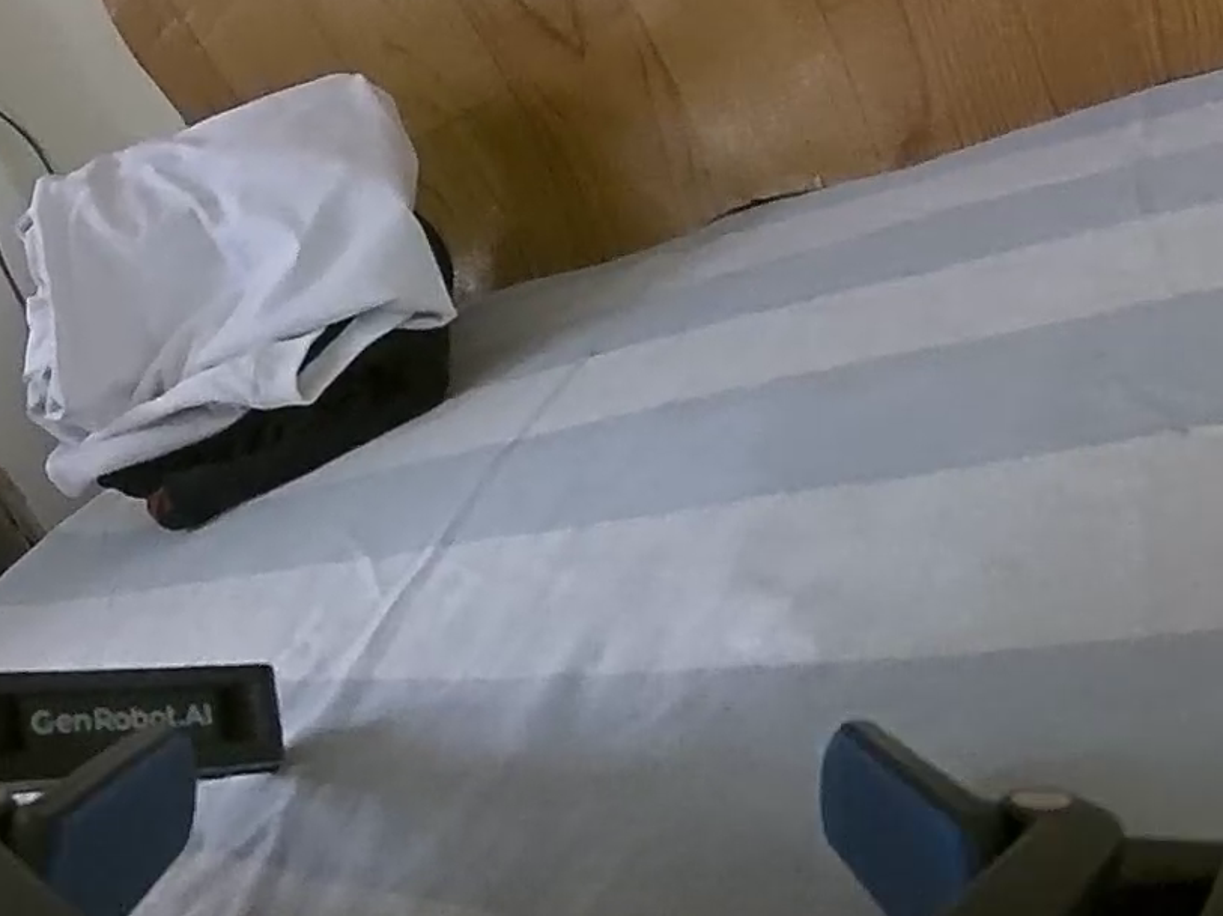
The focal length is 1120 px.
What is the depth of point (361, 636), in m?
0.31
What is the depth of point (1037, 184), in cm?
35.1
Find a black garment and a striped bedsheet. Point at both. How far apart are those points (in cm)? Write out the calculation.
Black garment: pixel (397, 381), depth ~ 48.1 cm
Striped bedsheet: pixel (1184, 454), depth ~ 18.4 cm
Difference in the image plane ~ 17.8 cm
Depth difference = 48.1 - 18.4 = 29.7 cm
Total distance = sqrt(difference in the image plane**2 + depth difference**2) = sqrt(17.8**2 + 29.7**2) = 34.6 cm
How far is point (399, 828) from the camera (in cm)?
22.1
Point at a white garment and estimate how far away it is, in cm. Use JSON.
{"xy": [190, 265], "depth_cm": 51.9}
